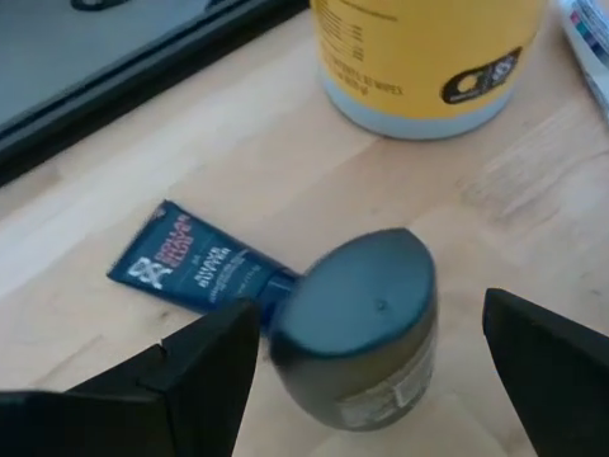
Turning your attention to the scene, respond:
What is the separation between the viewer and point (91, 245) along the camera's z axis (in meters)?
0.206

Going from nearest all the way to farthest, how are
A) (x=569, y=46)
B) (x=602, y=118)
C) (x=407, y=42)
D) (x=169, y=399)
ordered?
(x=169, y=399) → (x=407, y=42) → (x=602, y=118) → (x=569, y=46)

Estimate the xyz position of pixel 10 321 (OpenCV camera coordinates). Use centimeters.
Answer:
(-13.2, 4.2, 19.3)

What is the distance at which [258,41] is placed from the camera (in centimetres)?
26.0

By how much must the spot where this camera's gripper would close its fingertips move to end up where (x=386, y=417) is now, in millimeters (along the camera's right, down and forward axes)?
(5, 32, 3)

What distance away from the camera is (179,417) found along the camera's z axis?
64mm

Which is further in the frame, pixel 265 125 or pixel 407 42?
pixel 265 125

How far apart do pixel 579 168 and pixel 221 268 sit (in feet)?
0.557

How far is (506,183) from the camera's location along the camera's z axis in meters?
0.187

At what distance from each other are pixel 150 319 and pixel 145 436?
0.136m

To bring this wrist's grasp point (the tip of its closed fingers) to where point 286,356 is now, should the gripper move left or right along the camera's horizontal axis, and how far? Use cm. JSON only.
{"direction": "left", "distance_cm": 2.2}

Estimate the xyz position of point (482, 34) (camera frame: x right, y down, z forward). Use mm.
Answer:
(68, -74, 152)

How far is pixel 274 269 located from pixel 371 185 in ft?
0.220

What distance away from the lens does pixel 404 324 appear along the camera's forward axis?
9.4cm

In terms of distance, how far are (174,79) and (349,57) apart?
120 mm

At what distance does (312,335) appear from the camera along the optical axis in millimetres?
98

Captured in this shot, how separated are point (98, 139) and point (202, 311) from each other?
0.135 metres

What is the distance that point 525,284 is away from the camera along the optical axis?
164 millimetres

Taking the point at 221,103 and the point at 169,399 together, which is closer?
the point at 169,399

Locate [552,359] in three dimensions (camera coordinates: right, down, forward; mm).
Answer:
(47, 25, 74)

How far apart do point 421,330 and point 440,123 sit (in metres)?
0.126

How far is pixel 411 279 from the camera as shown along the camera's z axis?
10.1cm

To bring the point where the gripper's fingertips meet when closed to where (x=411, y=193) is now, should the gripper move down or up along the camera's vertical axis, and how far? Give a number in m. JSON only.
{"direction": "up", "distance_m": 0.037}

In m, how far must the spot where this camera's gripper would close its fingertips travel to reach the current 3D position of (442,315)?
0.069

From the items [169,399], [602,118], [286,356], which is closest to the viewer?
[169,399]

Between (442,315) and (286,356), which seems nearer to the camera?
(286,356)

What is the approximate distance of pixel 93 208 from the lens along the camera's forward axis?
216 millimetres
